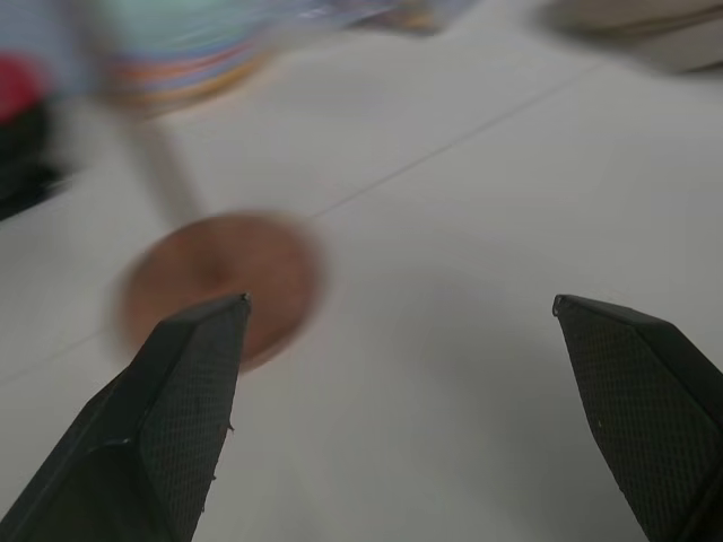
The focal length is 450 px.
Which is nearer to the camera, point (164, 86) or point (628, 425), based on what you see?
point (628, 425)

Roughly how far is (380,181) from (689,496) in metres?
0.327

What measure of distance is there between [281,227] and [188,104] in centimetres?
27.6

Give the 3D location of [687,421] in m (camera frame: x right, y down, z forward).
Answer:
(0.046, 0.021, 0.062)

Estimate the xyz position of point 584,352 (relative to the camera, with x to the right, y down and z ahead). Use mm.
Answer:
(45, 16, 89)

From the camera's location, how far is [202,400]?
7.4cm

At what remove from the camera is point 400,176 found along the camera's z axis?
0.369 m

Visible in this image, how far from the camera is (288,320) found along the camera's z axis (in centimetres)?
28.0

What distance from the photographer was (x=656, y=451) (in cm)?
6.8

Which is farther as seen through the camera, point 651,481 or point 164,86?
point 164,86

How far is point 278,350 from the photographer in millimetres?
270

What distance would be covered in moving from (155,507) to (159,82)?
550mm

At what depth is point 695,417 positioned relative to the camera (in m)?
0.061

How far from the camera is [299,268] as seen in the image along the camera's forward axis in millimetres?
302

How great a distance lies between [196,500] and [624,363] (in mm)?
75

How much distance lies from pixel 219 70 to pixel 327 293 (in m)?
0.335

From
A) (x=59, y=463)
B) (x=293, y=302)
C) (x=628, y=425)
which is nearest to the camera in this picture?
(x=59, y=463)

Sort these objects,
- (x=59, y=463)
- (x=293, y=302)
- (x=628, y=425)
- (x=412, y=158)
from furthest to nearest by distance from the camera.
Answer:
(x=412, y=158), (x=293, y=302), (x=628, y=425), (x=59, y=463)

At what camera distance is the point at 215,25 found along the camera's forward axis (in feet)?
1.646

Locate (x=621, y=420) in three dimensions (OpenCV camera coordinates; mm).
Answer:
(46, 26, 78)

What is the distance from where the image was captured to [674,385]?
0.212 feet

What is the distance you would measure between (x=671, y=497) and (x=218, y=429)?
73mm
